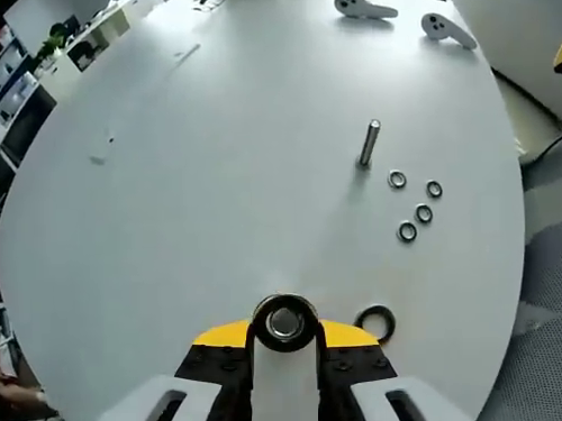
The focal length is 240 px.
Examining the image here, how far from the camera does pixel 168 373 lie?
0.17 metres

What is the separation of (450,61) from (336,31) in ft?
0.70

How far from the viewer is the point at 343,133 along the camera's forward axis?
23.7 centimetres

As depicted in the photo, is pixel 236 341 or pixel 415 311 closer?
pixel 236 341

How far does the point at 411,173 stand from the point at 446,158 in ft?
0.18

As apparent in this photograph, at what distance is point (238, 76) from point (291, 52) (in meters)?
0.09

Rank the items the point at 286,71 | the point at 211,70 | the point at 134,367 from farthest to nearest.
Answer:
the point at 211,70, the point at 286,71, the point at 134,367

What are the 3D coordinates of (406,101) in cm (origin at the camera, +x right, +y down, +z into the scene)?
(15.6, -13.8, 24.6)

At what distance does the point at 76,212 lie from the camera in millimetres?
259

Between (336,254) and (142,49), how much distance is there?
663 mm

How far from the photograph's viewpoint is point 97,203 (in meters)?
0.26

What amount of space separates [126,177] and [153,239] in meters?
0.11

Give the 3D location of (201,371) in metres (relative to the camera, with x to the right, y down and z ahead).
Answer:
(-0.026, 0.052, 0.062)

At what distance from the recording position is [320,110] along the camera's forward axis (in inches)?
9.95

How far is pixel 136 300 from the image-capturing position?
0.20 m

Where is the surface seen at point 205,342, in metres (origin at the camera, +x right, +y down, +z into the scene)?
(-0.029, 0.051, 0.078)

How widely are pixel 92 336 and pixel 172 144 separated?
262 millimetres

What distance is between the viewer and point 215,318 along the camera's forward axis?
0.608ft

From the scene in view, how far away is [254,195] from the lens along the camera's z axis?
22.3 cm

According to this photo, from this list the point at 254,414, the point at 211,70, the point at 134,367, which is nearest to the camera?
the point at 254,414

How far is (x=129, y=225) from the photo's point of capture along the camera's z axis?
9.19 inches

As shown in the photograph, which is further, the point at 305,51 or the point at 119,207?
the point at 305,51

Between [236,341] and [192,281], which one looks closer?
[236,341]
